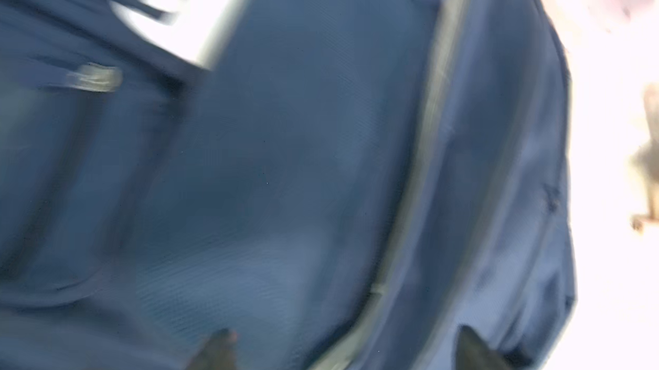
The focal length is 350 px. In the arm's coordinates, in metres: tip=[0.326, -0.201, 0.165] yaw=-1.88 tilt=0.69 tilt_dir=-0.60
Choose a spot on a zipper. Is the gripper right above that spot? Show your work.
Zipper: pixel (93, 79)
Where the gripper would land: (294, 275)
Error right in the image ≈ -0.105 m
Error up in the image ≈ 0.095 m
Image right, in the arm's axes = (cos(yaw), sin(yaw)) = (cos(-1.88), sin(-1.88)) = (-0.304, -0.953)
Image up, in the arm's axes = (-sin(yaw), cos(yaw)) = (0.953, -0.304)
Move = error right * image right + error up * image up = -0.105 * (-0.304, -0.953) + 0.095 * (0.953, -0.304) = (0.122, 0.071) m
Goal = tip + move = (0.326, -0.201) + (0.122, 0.071) = (0.448, -0.130) m
Distance to move = sqrt(0.122^2 + 0.071^2) = 0.141 m
Lined up (within 0.02 m)? 0.141 >= 0.02, so no
